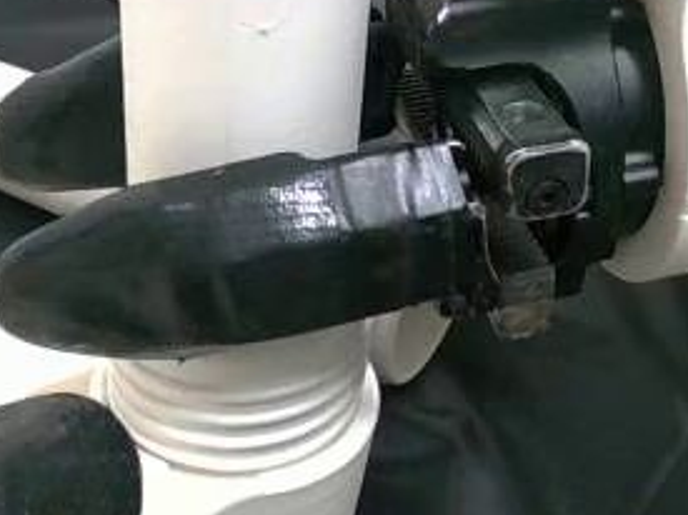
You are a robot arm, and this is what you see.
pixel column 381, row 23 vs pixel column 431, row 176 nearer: Pixel column 431, row 176.
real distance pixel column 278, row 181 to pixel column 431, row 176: 21 millimeters.
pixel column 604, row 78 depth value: 150 millimeters.
